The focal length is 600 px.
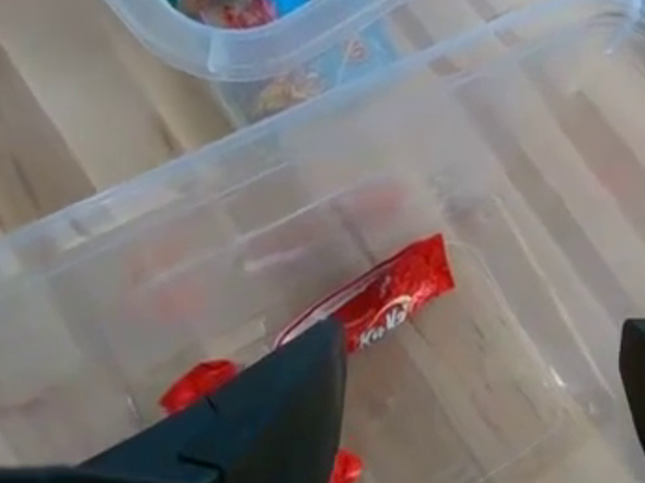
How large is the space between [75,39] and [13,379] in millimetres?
166

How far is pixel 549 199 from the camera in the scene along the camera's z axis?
31.5 cm

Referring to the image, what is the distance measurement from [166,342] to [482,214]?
0.550 ft

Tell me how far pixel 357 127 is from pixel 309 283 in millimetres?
86

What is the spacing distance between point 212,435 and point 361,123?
0.887 ft

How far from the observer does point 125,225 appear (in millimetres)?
309

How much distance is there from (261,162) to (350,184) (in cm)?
4.6

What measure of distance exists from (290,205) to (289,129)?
0.134 ft

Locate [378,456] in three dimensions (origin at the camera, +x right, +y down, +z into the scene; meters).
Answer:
(0.027, 0.102, 0.287)

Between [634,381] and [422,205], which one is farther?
[422,205]

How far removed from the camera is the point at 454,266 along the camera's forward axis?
30.7cm

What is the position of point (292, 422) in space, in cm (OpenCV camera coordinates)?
(-0.3, 2.3, 7.7)

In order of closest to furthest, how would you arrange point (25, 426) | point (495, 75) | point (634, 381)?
point (634, 381) → point (25, 426) → point (495, 75)

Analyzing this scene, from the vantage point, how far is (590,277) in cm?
30.7

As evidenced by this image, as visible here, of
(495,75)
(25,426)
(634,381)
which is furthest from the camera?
(495,75)

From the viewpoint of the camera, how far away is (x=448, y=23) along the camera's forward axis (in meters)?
0.335

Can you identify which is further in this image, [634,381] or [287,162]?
[287,162]

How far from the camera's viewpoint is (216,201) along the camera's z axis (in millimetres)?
313

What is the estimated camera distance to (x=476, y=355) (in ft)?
0.977

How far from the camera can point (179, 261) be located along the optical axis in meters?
0.306

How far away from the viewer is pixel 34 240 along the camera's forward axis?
12.10 inches

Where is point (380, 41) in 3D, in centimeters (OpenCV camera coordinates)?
(3.2, -11.0, 33.2)

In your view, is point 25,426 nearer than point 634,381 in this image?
No
